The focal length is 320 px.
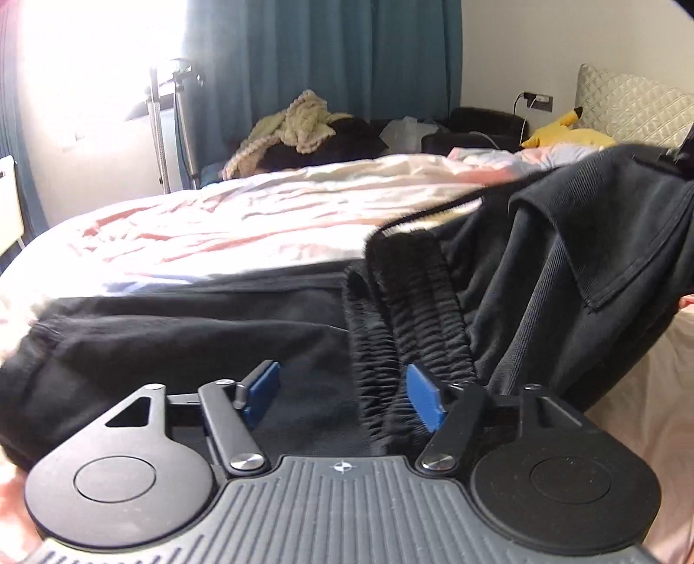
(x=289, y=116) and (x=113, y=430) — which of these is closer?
(x=113, y=430)

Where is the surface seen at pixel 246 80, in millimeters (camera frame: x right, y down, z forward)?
(-479, -1040, 1318)

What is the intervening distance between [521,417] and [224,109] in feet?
5.61

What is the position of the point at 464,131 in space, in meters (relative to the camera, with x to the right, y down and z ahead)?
(0.699, -0.912, 1.619)

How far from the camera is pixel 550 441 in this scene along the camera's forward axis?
59 millimetres

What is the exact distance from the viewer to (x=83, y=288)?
33.9 centimetres

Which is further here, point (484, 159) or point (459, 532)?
point (484, 159)

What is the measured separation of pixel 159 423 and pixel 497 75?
6.956 ft

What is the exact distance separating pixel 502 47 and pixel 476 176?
151.5 centimetres

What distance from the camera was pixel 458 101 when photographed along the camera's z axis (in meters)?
1.79

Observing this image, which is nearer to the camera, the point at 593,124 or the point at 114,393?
the point at 114,393

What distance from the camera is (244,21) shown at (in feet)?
3.70

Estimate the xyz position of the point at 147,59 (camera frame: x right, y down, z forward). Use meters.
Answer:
(-0.786, -0.929, 0.879)

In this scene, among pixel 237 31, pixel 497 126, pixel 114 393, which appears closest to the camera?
pixel 114 393

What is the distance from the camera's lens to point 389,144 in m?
1.43

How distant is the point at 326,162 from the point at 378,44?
92.9 centimetres

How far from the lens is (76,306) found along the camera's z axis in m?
0.26

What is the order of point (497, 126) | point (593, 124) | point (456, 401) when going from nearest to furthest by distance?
1. point (456, 401)
2. point (593, 124)
3. point (497, 126)

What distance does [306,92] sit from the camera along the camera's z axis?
1302 millimetres

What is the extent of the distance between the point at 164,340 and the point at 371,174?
0.55m

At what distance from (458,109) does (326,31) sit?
94.7 centimetres

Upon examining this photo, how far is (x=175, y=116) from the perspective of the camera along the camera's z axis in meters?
1.07

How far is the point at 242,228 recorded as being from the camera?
1.559 ft
